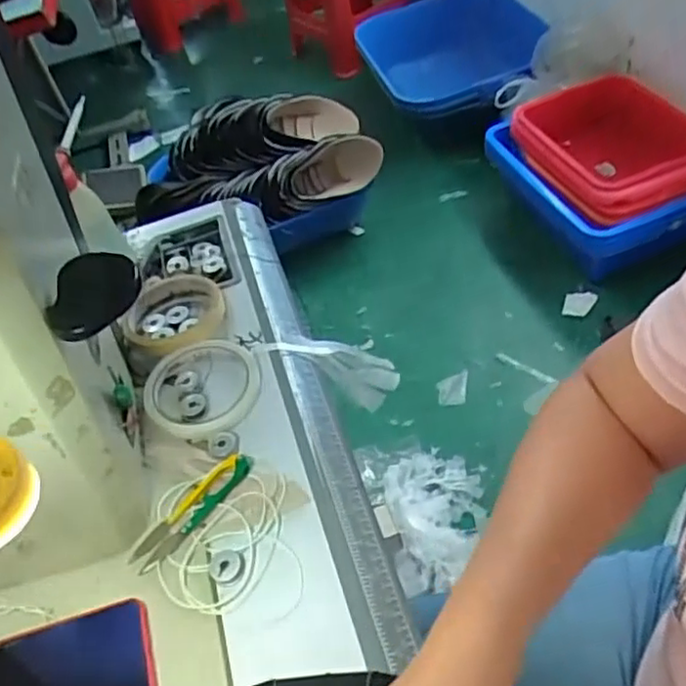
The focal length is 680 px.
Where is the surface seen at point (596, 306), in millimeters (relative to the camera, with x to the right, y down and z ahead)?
(540, -78, 1439)

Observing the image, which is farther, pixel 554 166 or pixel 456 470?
pixel 554 166

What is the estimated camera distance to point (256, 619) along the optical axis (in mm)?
425

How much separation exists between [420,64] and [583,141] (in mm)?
774

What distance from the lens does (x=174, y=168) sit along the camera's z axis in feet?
5.704

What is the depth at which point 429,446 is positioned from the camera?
1.349 meters

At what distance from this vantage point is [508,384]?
4.594 feet

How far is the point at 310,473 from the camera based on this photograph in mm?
495

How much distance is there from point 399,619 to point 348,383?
0.233 m

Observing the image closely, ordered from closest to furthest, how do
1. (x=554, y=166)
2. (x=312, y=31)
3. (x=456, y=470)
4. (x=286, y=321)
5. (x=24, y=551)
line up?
(x=24, y=551), (x=286, y=321), (x=456, y=470), (x=554, y=166), (x=312, y=31)

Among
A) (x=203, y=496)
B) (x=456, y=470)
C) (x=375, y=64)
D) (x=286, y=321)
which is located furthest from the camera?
(x=375, y=64)

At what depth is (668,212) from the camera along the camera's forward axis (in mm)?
1329

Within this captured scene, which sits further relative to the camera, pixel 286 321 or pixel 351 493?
pixel 286 321

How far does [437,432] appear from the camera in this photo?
53.77 inches

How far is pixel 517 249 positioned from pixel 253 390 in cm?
114.7

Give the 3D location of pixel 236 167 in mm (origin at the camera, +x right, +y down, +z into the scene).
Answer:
(-261, -431, 1660)

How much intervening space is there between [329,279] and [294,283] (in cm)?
10.2

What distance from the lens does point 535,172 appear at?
1518 millimetres

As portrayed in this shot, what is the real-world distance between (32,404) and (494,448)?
1.091m

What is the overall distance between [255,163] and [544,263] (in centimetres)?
72.0

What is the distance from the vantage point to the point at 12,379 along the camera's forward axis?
1.110 feet

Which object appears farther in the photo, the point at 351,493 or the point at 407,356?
the point at 407,356

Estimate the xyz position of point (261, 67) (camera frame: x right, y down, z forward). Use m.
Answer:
(-0.327, -1.104, 2.709)
